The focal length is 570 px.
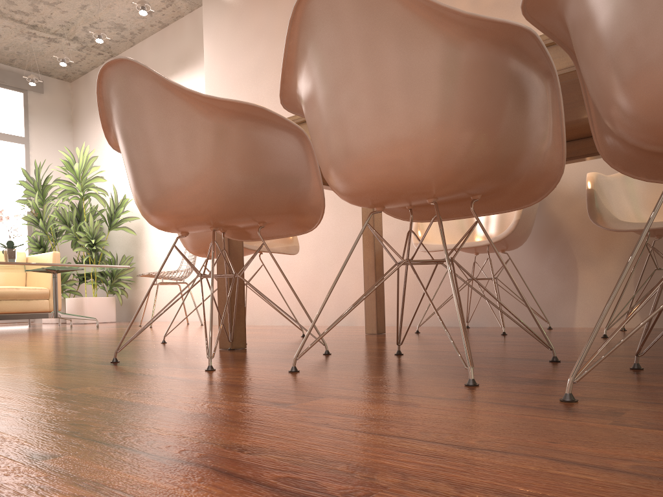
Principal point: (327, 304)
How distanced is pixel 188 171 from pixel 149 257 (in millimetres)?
5621

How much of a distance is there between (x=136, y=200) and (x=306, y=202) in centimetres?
52

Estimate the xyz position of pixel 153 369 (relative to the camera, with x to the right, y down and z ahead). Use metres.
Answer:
(-0.48, 0.18, 1.57)

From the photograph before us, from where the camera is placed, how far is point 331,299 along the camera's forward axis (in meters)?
4.12

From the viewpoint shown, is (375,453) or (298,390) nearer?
(375,453)

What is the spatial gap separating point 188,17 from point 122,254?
9.60 ft

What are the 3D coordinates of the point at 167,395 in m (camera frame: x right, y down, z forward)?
(-0.31, 0.18, 1.12)

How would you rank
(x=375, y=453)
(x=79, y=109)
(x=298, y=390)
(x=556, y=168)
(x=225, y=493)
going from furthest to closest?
(x=79, y=109), (x=556, y=168), (x=298, y=390), (x=375, y=453), (x=225, y=493)

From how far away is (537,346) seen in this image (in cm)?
195

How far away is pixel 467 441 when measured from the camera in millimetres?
690

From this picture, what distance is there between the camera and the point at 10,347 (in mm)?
2702

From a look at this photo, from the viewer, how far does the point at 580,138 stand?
88.3 inches

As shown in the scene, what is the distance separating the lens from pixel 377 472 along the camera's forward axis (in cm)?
58

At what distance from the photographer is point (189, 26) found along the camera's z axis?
630 centimetres

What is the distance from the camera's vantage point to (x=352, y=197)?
1.39 metres

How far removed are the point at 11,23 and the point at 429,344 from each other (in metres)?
6.65

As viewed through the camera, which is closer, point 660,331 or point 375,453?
point 375,453

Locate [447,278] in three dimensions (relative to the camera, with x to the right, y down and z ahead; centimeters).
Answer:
(74, -16, 350)

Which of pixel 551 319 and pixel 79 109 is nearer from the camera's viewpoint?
pixel 551 319

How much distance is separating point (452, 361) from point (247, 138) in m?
0.85

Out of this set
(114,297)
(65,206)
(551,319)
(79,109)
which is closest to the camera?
(551,319)

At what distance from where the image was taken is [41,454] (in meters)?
0.69

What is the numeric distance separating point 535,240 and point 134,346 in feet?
7.09
